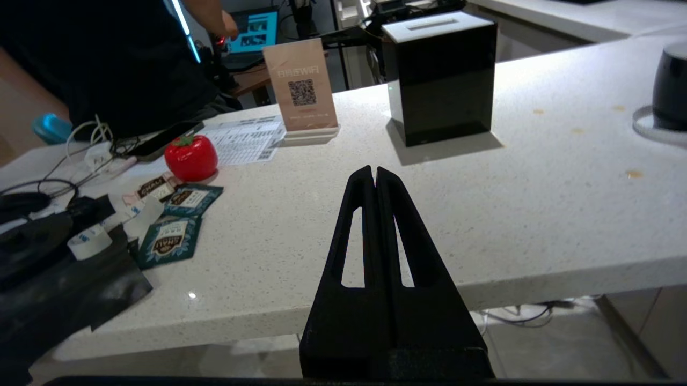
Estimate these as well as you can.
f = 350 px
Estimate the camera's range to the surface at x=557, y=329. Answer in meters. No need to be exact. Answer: approx. 1.16 m
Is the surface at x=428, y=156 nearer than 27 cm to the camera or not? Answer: nope
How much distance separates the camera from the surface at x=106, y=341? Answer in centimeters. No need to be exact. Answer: approx. 34 cm
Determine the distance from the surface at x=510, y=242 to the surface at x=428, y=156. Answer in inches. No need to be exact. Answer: approx. 8 in
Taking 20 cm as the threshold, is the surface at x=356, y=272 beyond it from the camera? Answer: yep
